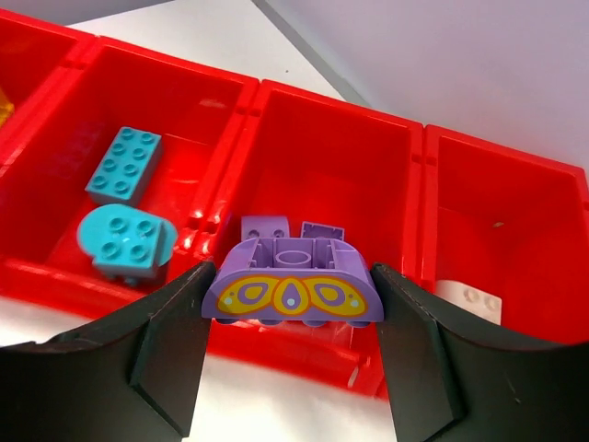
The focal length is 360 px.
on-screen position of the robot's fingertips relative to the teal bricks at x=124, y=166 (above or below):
Below
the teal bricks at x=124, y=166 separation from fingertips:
17.8 centimeters
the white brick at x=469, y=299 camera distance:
26.0 centimeters
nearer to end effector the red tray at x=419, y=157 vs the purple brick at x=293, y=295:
The purple brick
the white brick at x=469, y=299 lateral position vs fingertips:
12.9 centimeters right
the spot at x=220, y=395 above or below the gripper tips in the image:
Below
